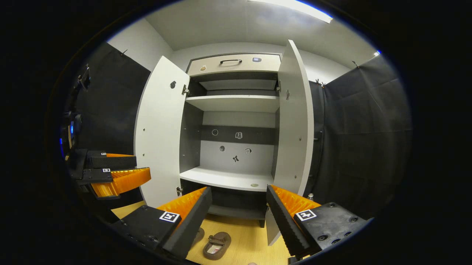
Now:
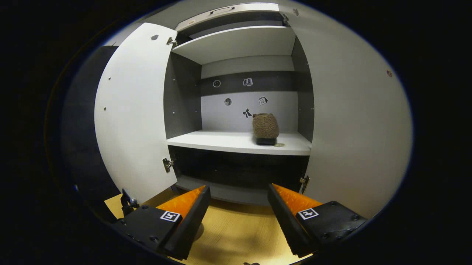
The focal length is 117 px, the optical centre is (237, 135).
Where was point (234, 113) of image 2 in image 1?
[226, 158]
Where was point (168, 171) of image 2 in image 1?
[177, 195]
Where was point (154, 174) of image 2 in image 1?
[169, 196]
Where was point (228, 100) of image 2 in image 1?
[222, 147]
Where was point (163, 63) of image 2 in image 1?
[179, 113]
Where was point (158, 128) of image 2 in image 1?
[174, 164]
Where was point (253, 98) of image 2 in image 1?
[241, 148]
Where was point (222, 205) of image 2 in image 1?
[214, 218]
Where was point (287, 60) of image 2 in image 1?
[271, 118]
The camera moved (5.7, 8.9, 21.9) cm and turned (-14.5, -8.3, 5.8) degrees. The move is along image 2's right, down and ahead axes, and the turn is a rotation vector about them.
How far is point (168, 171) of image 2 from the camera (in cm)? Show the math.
Same point in image 1: (177, 195)
Lens distortion: too large to triangulate
Depth ≈ 36.4 cm
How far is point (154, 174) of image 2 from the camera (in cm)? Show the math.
Same point in image 1: (169, 196)
Lens distortion: too large to triangulate
Depth ≈ 30.0 cm
